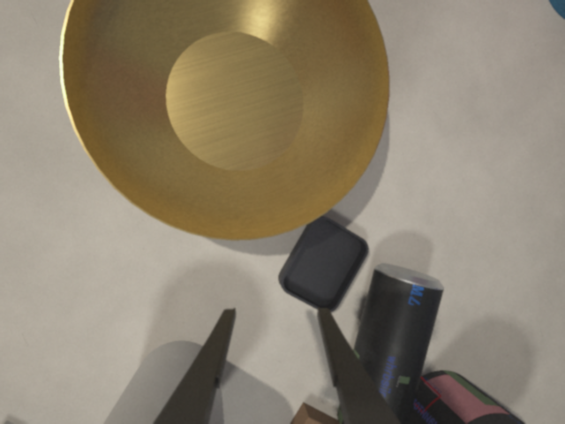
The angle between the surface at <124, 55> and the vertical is 48°.
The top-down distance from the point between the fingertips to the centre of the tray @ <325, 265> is 6.0 cm.
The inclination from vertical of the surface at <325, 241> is 90°.
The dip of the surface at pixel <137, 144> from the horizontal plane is 43°.
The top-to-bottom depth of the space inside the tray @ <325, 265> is 1.1 cm.
